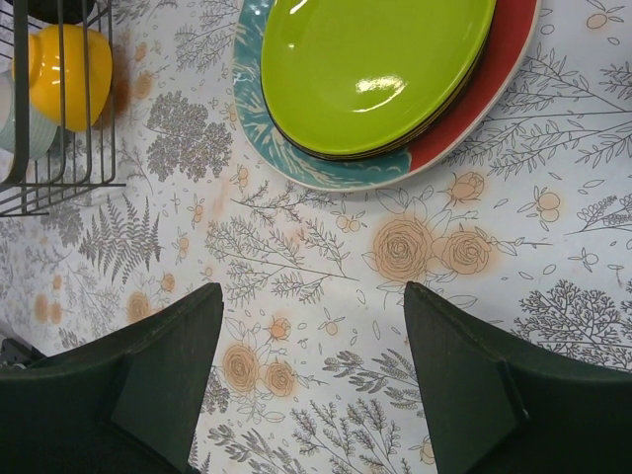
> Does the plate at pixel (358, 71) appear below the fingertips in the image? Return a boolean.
False.
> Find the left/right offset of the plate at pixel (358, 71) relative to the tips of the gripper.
About 2.6 cm to the right.
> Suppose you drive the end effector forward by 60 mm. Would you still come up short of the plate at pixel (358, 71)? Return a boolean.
True
